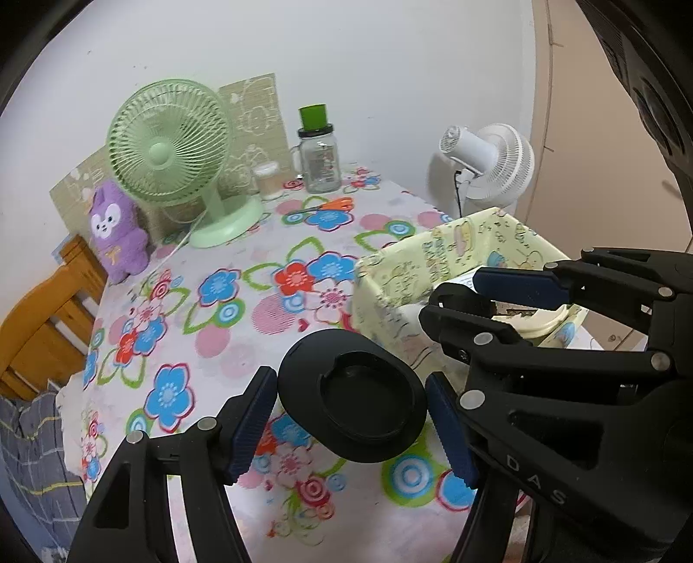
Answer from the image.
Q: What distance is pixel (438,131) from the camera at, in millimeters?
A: 681 mm.
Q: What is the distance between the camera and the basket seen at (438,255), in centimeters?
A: 25.4 cm.
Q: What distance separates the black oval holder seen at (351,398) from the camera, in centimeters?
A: 10.7 cm.
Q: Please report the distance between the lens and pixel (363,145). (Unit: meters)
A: 0.626 m.
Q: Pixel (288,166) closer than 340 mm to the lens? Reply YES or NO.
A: NO.
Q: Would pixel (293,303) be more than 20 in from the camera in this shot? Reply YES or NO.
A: NO.
